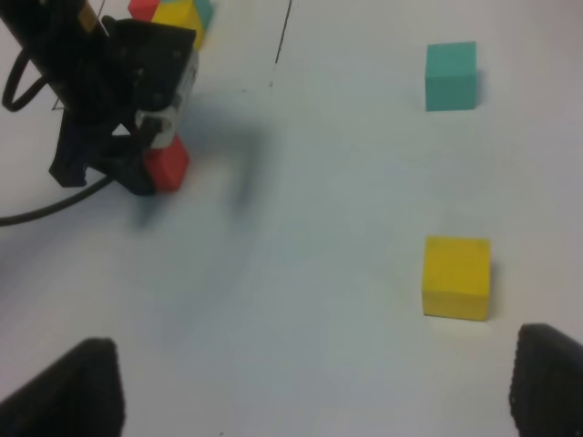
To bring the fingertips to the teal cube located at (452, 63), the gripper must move 13.8 cm to the right, 1.5 cm up and 36.6 cm forward.
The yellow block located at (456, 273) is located 25.3 cm from the end effector's fingertips.
